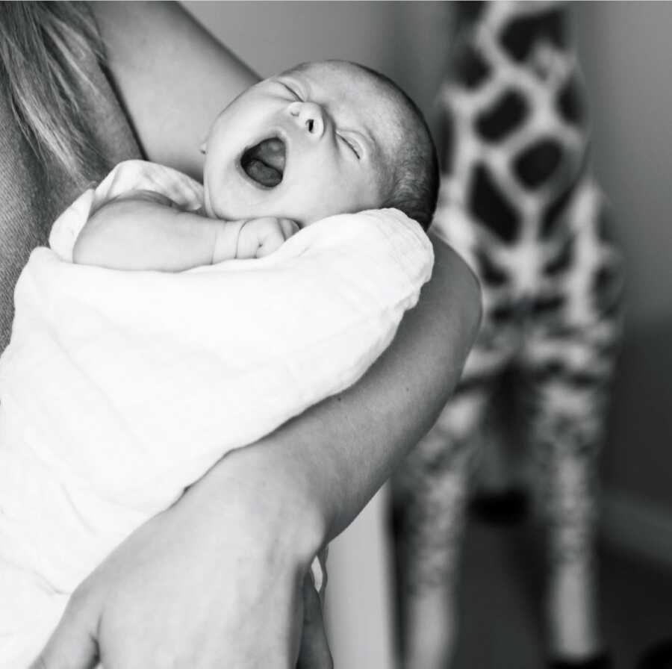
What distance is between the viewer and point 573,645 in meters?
2.12

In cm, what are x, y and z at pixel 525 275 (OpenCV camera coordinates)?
(39, -12, 196)

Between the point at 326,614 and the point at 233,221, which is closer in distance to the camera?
the point at 233,221

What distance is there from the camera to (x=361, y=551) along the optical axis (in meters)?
1.14

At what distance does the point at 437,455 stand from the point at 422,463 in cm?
4

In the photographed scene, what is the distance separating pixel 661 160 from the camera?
2240 millimetres

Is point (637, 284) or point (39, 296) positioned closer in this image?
point (39, 296)

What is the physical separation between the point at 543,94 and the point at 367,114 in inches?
46.7

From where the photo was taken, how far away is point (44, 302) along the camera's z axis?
2.17 ft

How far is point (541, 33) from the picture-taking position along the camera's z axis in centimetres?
188

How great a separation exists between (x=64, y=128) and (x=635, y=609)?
1.99 m

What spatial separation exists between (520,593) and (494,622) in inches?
5.6

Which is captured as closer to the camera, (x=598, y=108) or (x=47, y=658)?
(x=47, y=658)

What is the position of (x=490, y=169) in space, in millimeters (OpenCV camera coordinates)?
(310, -329, 1914)

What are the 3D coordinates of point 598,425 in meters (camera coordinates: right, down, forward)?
(0.58, 0.20, 2.11)

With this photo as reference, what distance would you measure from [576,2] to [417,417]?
1.81 meters

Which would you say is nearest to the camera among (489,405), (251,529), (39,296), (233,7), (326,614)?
(251,529)

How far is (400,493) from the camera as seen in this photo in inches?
108

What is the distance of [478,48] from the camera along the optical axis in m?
1.87

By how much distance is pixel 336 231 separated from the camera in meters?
0.65

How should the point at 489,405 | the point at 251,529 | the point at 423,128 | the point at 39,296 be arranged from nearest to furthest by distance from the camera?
the point at 251,529, the point at 39,296, the point at 423,128, the point at 489,405

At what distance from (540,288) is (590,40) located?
2.37 ft

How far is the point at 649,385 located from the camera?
7.96 feet
